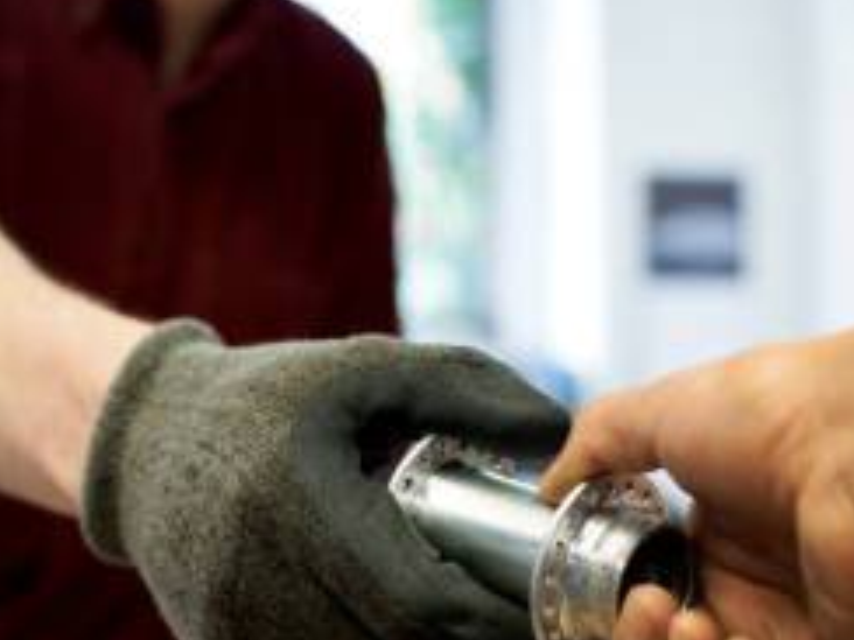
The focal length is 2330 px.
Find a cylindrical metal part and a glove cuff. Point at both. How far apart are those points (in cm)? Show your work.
Cylindrical metal part: at (547, 543), depth ≈ 75.4 cm
Glove cuff: at (120, 431), depth ≈ 80.1 cm
Gap across the image ≈ 15.0 cm
Depth gap = 80.1 - 75.4 = 4.7 cm
Distance = √(gap across the image² + depth gap²) = √(15.0² + 4.7²) = 15.7 cm
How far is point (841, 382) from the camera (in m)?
0.769
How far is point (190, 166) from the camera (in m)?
1.216
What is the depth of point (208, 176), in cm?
121.5
